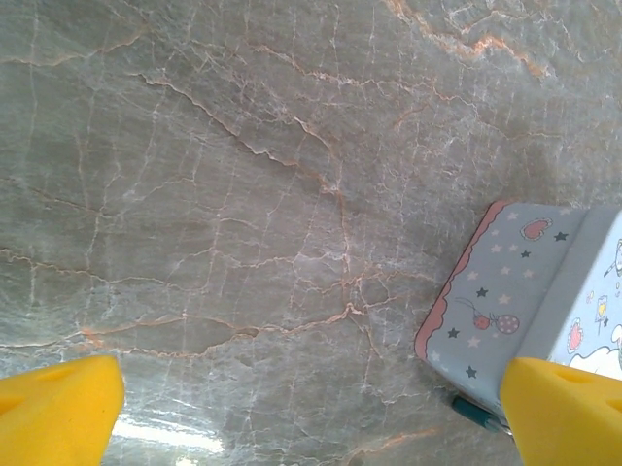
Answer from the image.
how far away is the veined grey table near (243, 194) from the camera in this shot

Approximately 16.7 centimeters

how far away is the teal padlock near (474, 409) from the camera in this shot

Approximately 26.3 centimeters

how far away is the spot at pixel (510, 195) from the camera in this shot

Approximately 27.6 centimeters

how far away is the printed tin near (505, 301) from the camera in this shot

Approximately 21.6 centimeters

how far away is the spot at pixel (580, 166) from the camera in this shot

Approximately 32.6 centimeters

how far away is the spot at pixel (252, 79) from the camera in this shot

Approximately 16.2 centimeters

